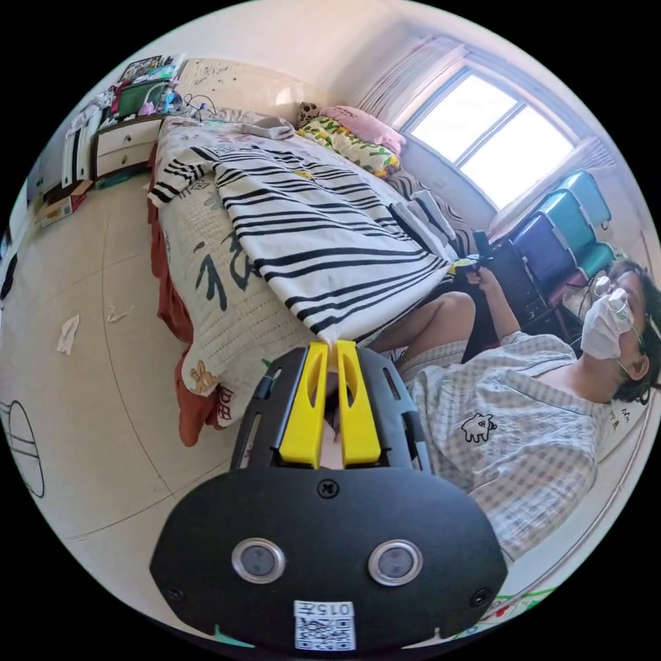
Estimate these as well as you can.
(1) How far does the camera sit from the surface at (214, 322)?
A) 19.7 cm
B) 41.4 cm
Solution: A
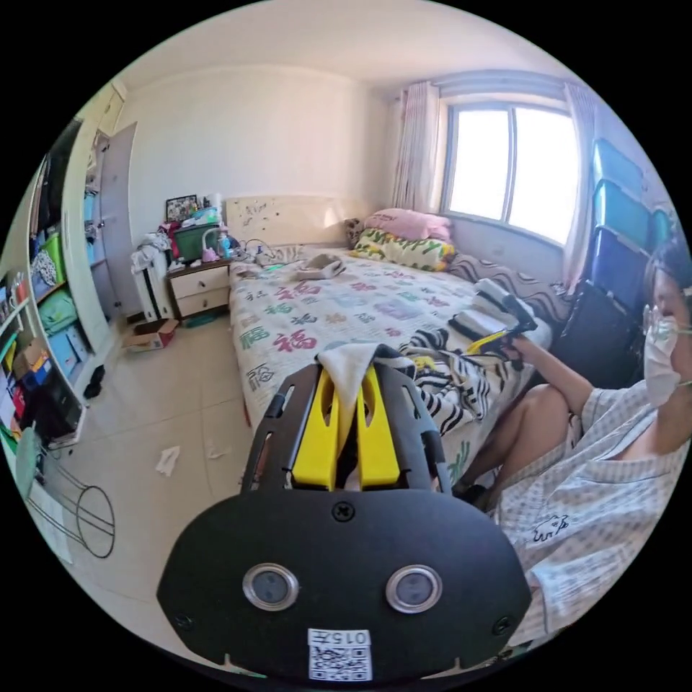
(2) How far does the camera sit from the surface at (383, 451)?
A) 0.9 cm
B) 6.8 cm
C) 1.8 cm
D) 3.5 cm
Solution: B
